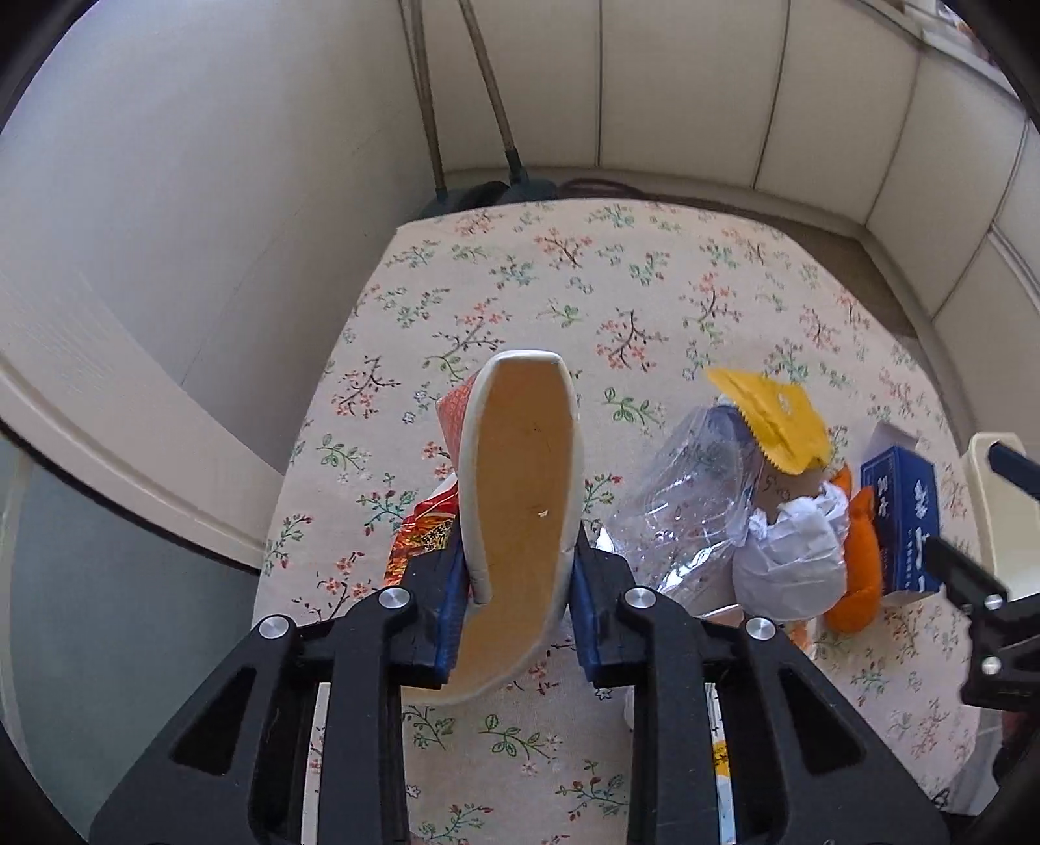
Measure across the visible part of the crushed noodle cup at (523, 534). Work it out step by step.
Actual size ≈ 2.9 cm
Opposite edges: (460, 522), (574, 545)
Size in pixels = √((574 - 460)² + (545 - 522)²) = 116 px
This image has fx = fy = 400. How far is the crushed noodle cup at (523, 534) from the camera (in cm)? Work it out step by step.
Distance = focal length · actual size / size in pixels = 400 · 2.9 / 116 = 10.0 cm
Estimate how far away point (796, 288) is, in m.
0.32
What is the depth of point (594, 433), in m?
0.26
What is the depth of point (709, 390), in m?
0.27
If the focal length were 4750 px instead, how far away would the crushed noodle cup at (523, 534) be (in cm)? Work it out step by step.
Distance = focal length · actual size / size in pixels = 4750 · 2.9 / 116 = 118.8 cm
